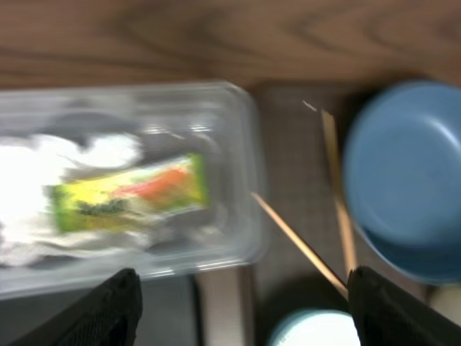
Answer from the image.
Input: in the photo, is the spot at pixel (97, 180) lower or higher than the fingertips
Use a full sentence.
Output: In the photo, the spot at pixel (97, 180) appears higher than the fingertips.
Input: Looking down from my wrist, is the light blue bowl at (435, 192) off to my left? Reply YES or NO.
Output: NO
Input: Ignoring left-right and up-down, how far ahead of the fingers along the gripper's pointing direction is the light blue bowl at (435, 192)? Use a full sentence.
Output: The along-axis distance from the fingertips to the light blue bowl at (435, 192) works out to 0.245 m.
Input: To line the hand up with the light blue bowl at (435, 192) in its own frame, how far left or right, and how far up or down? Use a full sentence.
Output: The in-plane displacement from the gripper axis to the light blue bowl at (435, 192) amounts to 0.227 m right and 0.108 m down.
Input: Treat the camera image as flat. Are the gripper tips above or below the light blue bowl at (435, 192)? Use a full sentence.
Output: The gripper tips appear below the light blue bowl at (435, 192) in the camera image.
